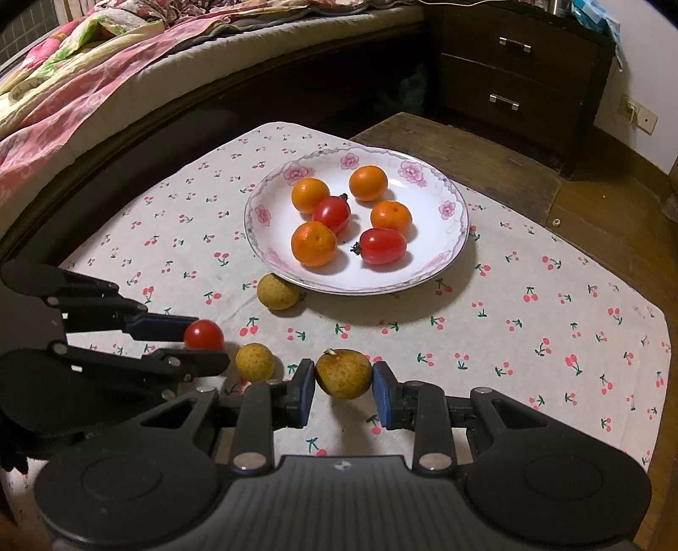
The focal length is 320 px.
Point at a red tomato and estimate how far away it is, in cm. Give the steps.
Position in the image: (382, 246)
Endpoints: (362, 232), (398, 259)
Apparent size = √((398 − 362)² + (259 − 232)²) = 45 px
Actual size ≈ 3.3 cm
Depth = focal length × actual size ÷ apparent size = 320 × 3.3 ÷ 45 = 23.5 cm
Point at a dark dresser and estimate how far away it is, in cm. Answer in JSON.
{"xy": [521, 75], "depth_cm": 62.3}
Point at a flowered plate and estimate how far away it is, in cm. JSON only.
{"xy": [436, 237], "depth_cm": 25.0}
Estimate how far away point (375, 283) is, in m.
0.232
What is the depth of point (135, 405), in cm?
10.6
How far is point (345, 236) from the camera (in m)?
0.264
